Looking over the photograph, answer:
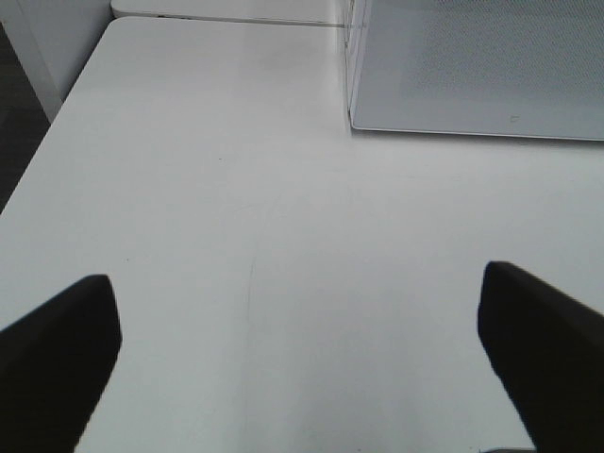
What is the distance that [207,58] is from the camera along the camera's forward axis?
645 millimetres

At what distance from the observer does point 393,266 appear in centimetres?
43.2

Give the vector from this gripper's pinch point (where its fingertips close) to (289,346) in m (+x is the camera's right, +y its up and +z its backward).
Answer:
(-0.009, -0.083, -0.258)

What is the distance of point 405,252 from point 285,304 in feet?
0.413

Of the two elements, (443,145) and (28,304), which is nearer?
(28,304)

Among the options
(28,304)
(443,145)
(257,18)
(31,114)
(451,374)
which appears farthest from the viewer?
(31,114)

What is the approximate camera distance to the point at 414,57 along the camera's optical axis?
1.483 ft

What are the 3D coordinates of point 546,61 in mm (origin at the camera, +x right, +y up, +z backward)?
(239, 140, -455)

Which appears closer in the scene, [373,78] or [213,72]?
[373,78]

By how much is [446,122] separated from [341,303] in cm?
24.7

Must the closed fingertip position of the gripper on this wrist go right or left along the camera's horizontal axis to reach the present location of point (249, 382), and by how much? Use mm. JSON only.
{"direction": "left", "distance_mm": 39}

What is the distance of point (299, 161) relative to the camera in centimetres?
51.8

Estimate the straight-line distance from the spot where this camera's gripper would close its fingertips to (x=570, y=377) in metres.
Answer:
0.060

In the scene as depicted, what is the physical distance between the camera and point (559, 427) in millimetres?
93

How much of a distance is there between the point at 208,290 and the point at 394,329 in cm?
16.3

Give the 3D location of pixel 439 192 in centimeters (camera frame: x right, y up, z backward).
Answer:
(14.7, 1.5, -49.3)

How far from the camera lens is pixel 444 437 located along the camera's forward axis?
0.339 m

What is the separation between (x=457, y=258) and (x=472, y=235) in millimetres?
34

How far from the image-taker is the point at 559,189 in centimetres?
49.9

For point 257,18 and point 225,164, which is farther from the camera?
point 257,18

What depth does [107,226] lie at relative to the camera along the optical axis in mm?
453

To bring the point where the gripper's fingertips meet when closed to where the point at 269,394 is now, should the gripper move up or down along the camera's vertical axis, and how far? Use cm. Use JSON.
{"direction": "down", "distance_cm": 11.1}

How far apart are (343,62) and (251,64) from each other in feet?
0.413

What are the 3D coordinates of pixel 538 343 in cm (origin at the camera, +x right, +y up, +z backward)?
(5.0, -2.9, -9.9)

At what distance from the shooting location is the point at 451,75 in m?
0.471

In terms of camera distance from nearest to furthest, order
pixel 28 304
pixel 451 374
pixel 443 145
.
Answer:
pixel 451 374, pixel 28 304, pixel 443 145

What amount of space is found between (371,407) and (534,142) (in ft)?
1.210
